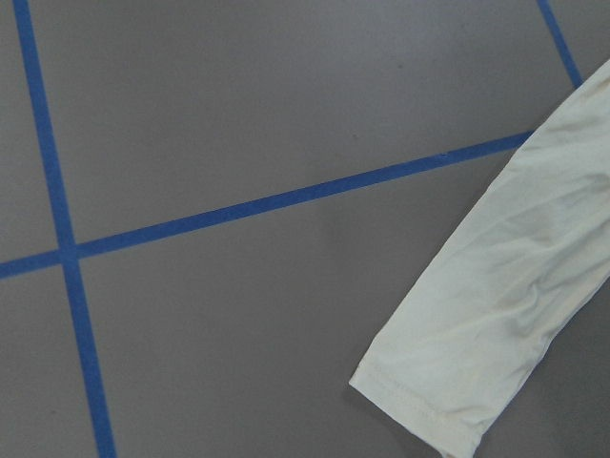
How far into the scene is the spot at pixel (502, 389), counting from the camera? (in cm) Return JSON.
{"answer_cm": 29.5}

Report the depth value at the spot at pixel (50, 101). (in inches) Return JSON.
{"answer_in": 11.8}

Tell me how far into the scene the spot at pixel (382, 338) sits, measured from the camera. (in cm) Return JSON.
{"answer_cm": 29.4}

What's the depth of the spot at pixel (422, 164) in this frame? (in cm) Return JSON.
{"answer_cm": 32.6}

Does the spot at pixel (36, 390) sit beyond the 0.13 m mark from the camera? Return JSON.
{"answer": true}

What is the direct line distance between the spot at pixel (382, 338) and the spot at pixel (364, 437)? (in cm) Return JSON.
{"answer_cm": 6.3}

